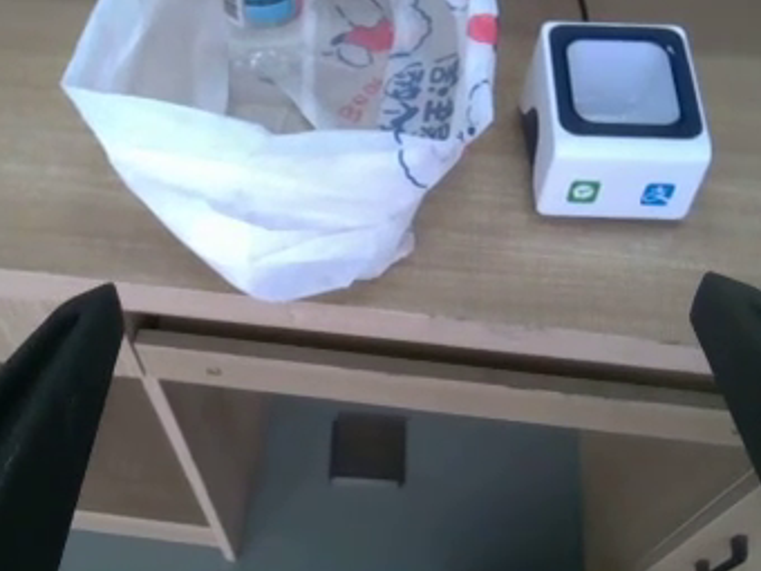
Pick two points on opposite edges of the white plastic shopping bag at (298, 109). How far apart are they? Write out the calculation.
Actual size ≈ 23.3 cm
Opposite edges: (77, 109), (491, 109)
Size in pixels = 491 - 77 = 414 px
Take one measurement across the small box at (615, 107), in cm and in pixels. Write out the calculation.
Actual size ≈ 12.2 cm
Opposite edges: (615, 25), (615, 216)
Size in pixels = 216 - 25 = 191 px
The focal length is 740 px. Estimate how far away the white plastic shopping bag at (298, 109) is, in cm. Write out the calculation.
Distance = focal length · actual size / size in pixels = 740 · 23.3 / 414 = 41.6 cm
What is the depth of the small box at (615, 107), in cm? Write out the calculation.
Distance = focal length · actual size / size in pixels = 740 · 12.2 / 191 = 47.3 cm
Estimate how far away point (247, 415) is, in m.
1.023
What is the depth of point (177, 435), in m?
0.701
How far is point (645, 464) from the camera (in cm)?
86.8
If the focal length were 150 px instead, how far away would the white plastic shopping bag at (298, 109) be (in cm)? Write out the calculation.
Distance = focal length · actual size / size in pixels = 150 · 23.3 / 414 = 8.4 cm
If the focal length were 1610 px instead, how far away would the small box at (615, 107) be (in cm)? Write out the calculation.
Distance = focal length · actual size / size in pixels = 1610 · 12.2 / 191 = 102.8 cm
